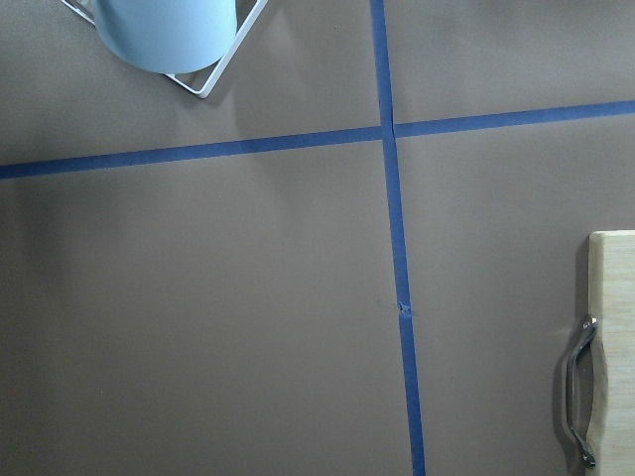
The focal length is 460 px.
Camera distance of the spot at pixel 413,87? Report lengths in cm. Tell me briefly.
Around 34.0 centimeters.
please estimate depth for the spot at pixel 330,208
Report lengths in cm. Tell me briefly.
Roughly 34.7 centimeters from the viewpoint.
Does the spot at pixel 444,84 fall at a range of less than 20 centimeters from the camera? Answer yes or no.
no
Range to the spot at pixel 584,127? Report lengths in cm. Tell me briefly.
Around 34.3 centimeters.
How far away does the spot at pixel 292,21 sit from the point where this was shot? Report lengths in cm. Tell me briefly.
Its depth is about 33.7 centimeters.
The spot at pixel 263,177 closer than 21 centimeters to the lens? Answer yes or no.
no
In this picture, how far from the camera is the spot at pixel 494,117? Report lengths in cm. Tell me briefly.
It's roughly 34.2 centimeters from the lens.
